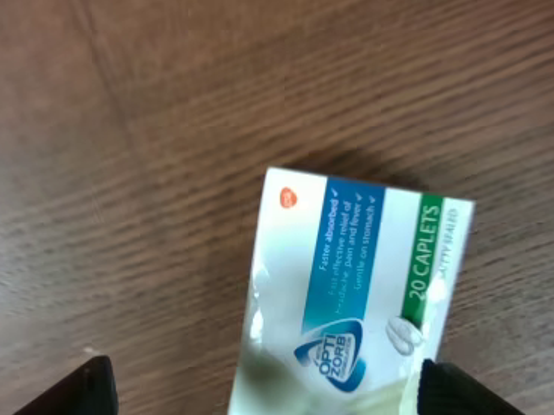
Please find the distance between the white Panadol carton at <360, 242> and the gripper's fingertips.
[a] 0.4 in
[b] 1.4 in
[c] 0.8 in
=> b
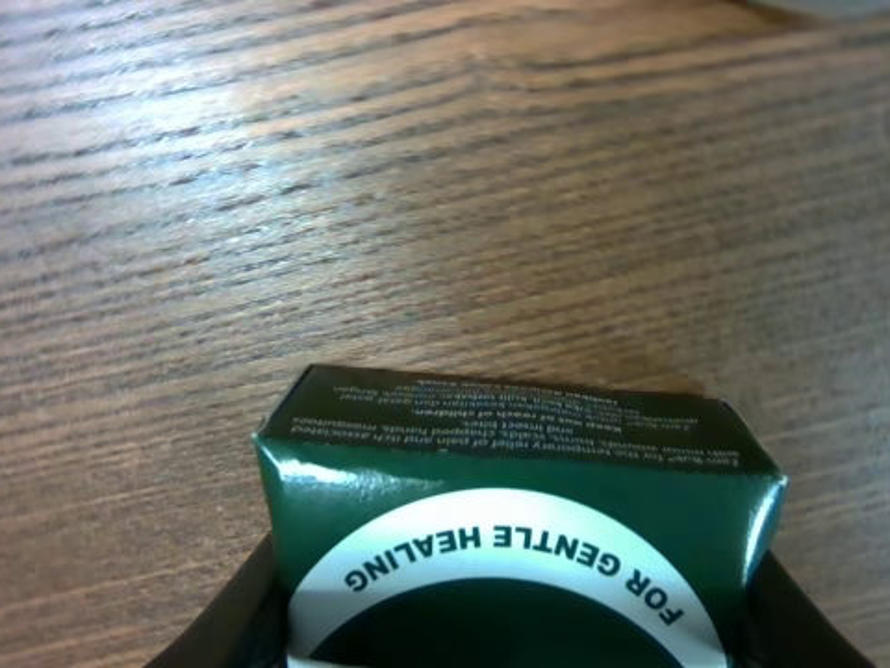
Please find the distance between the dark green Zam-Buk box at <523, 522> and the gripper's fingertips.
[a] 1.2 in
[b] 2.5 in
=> a
